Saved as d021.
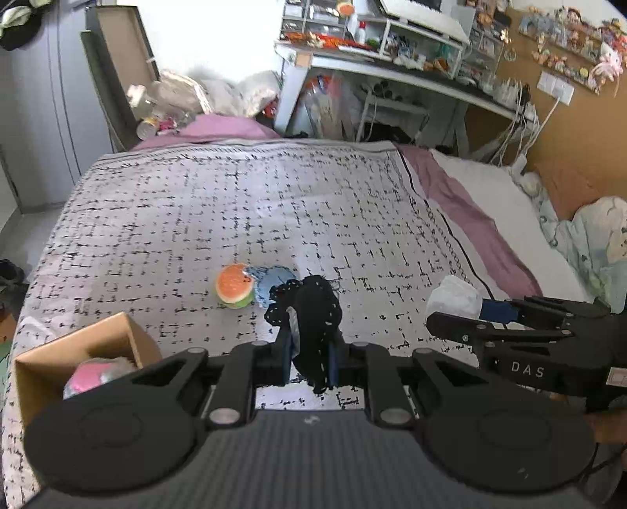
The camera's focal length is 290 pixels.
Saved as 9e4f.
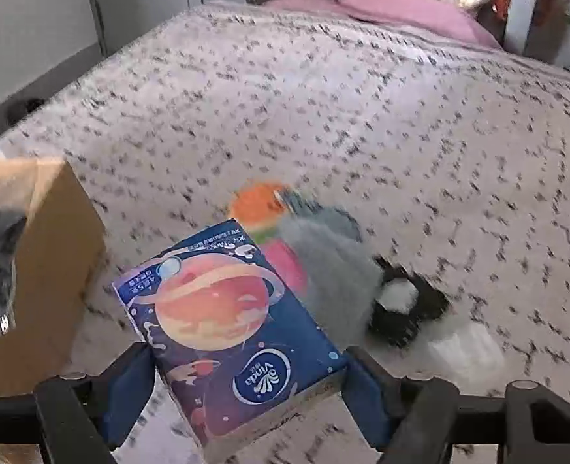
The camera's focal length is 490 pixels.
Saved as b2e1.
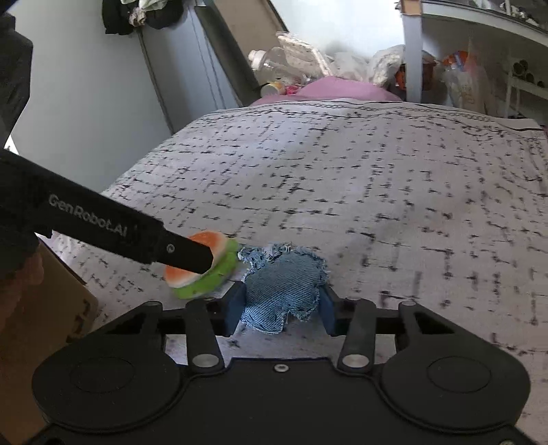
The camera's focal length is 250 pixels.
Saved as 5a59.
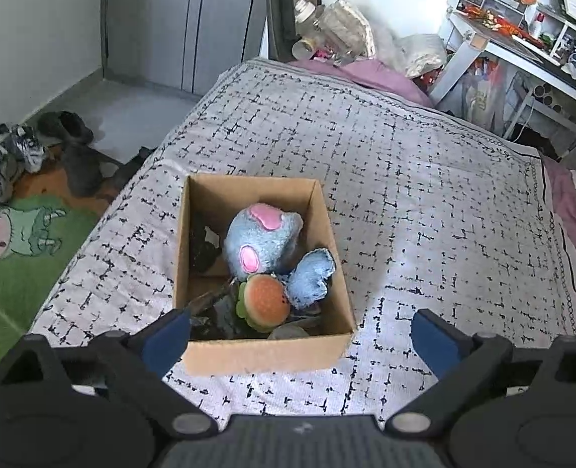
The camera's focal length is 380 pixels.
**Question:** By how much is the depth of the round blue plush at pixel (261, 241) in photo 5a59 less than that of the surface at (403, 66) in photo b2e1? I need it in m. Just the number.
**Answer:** 0.126

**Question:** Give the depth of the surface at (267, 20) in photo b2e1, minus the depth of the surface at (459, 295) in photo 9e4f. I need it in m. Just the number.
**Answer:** 0.431

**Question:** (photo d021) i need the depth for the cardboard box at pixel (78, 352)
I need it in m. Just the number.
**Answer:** 0.214

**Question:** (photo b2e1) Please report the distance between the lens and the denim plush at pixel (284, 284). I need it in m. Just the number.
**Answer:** 0.133

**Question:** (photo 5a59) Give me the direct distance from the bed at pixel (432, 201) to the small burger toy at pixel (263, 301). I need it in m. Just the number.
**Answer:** 0.372

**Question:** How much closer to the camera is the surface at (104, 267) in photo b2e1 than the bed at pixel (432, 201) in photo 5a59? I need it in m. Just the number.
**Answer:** 0.343

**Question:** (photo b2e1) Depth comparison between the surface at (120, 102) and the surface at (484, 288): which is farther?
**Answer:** surface at (120, 102)

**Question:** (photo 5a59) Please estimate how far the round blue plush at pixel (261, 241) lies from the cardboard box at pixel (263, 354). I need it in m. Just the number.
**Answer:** 0.121

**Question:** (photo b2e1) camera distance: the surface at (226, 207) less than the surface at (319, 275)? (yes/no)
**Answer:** No.

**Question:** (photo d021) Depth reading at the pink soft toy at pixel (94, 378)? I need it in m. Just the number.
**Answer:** 0.190

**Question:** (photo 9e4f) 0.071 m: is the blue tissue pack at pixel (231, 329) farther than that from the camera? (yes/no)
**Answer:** Yes.

